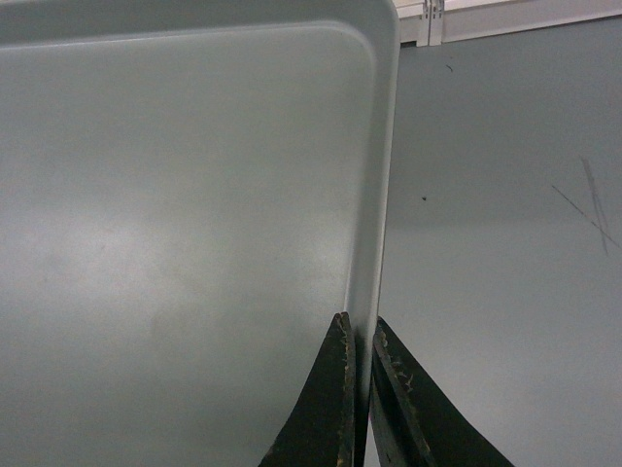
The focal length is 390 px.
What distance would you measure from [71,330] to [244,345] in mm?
55

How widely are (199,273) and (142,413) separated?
1.61 inches

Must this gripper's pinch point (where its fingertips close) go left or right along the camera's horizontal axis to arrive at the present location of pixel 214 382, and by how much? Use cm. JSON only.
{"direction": "left", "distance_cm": 3.7}

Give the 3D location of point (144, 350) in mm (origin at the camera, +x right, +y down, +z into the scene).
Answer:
(-50, 32, 112)

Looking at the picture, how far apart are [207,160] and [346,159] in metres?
0.05

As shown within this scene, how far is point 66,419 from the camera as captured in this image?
4.31 inches

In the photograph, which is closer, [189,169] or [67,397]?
[67,397]

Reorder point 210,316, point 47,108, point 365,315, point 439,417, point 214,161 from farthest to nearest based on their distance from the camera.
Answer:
point 47,108 → point 214,161 → point 210,316 → point 365,315 → point 439,417

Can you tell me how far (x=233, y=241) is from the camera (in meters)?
0.12

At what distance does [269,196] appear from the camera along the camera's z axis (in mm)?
126

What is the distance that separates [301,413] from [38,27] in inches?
8.19

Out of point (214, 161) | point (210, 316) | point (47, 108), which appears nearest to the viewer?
point (210, 316)

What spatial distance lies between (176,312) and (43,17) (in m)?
0.16

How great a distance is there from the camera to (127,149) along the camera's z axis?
5.65 inches

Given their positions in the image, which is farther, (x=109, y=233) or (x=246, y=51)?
(x=246, y=51)

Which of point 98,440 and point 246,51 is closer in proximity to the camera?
point 98,440

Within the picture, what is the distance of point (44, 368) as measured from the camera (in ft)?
0.38

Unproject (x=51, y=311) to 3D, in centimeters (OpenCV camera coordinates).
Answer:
(-8.3, 2.2, 12.1)

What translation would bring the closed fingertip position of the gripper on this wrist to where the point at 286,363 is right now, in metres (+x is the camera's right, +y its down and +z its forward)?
(-0.018, 0.010, 0.004)

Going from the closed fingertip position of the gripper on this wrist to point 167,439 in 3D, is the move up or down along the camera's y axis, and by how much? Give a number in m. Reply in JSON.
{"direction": "down", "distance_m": 0.030}

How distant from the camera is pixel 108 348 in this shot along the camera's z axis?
114 mm

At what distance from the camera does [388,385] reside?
0.07 m

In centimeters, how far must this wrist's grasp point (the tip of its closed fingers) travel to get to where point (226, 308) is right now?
3.7

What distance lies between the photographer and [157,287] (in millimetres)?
119

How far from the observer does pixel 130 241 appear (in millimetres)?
126

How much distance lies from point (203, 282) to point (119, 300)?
0.088 ft

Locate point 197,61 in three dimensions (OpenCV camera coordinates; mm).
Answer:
(-48, -72, 156)
